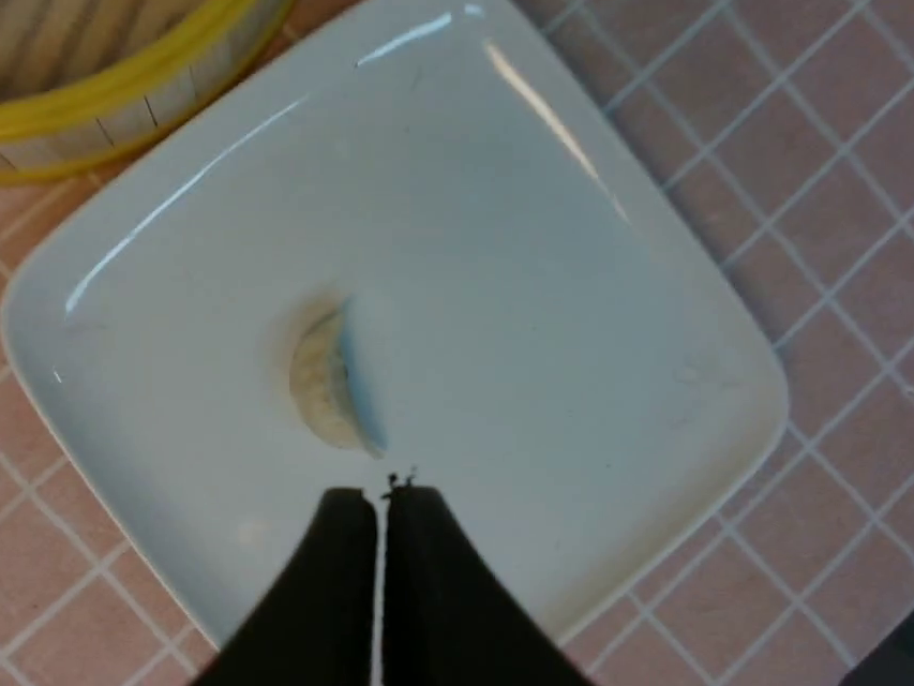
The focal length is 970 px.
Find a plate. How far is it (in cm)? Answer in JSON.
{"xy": [407, 180], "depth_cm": 38.2}
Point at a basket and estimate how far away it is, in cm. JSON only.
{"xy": [36, 137], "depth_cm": 31.5}
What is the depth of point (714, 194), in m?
0.40
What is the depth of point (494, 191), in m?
0.39
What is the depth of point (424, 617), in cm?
8.5
